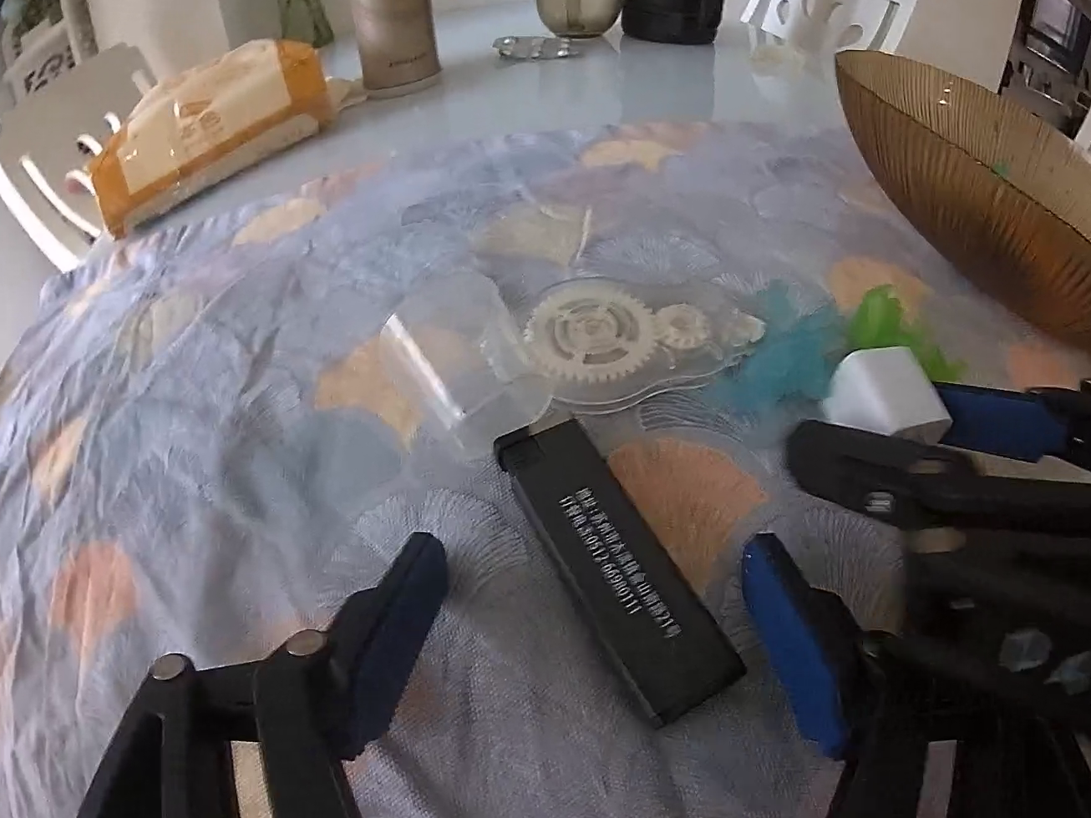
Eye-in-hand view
Operator: If the black lighter were pulled directly toward the beige bottle at (379, 21), would it move to the right or left in the image?
Robot: Left.
Operator: If a vertical line is drawn on the image halfway between the beige bottle at (379, 21) and the black lighter, is the beige bottle at (379, 21) to its right or left?
Robot: Left.
